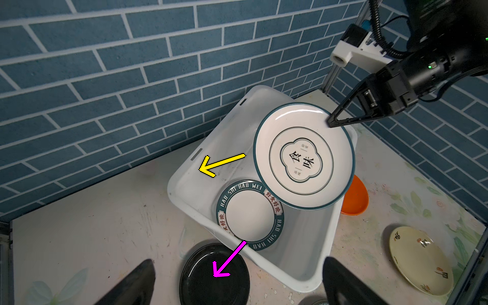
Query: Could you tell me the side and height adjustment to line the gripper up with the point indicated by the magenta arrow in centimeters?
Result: 4.6 cm left, 28.7 cm down
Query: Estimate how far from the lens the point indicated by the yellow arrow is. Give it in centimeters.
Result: Roughly 39.3 cm
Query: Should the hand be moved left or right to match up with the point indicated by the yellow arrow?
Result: Left
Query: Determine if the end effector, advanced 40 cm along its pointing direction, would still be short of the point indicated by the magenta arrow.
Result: No
